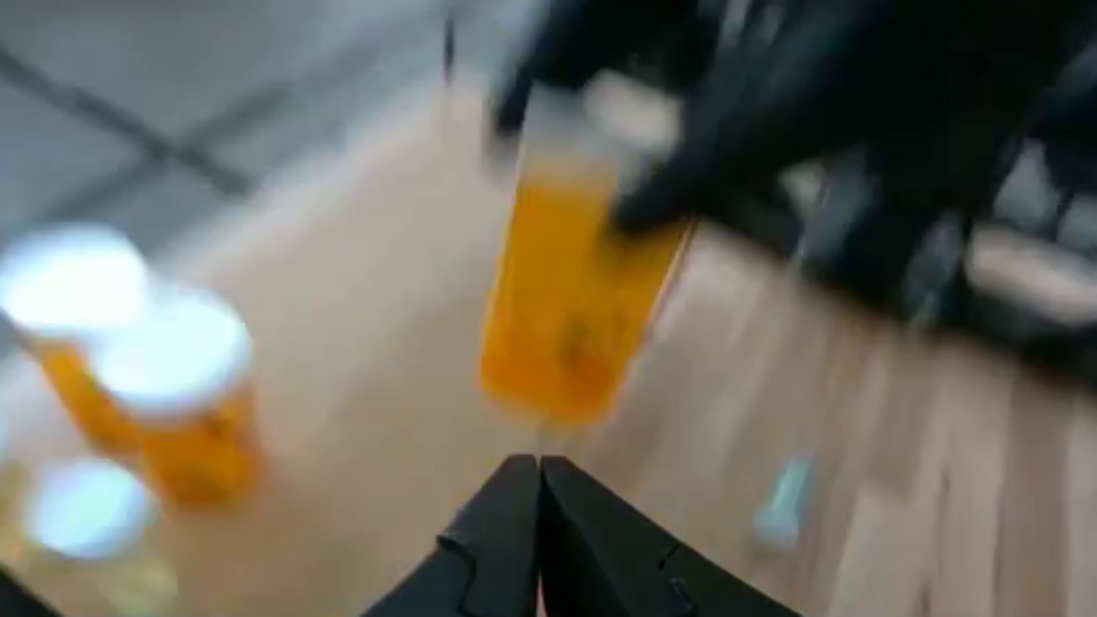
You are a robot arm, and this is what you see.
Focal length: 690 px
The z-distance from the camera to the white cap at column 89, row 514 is 17 cm.
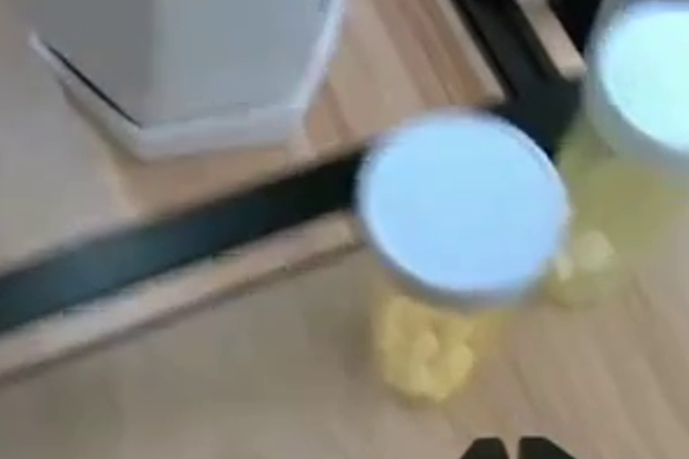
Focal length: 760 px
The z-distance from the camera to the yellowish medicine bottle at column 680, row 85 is 11 cm.
